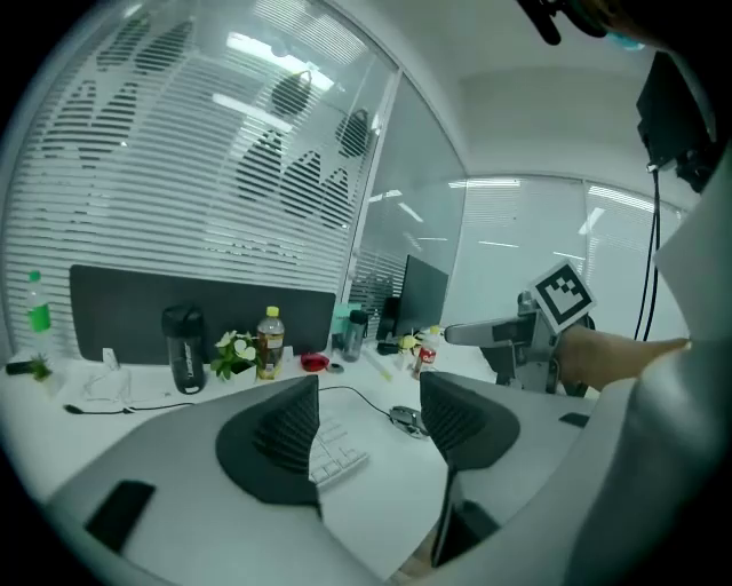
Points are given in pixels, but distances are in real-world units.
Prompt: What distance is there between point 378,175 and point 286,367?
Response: Around 0.848 m.

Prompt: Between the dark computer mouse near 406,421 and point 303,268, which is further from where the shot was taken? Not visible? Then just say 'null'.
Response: Point 303,268.

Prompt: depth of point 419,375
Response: Around 0.589 m.

